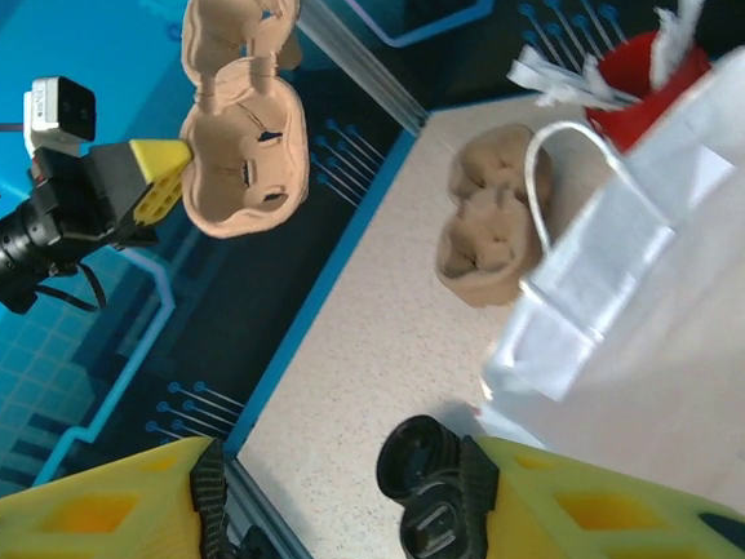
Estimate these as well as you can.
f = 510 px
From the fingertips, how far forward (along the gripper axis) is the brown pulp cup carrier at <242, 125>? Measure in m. 0.312
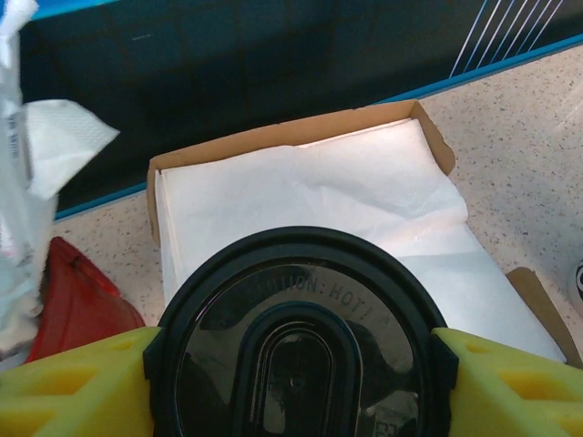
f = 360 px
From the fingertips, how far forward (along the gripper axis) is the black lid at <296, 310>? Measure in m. 0.005
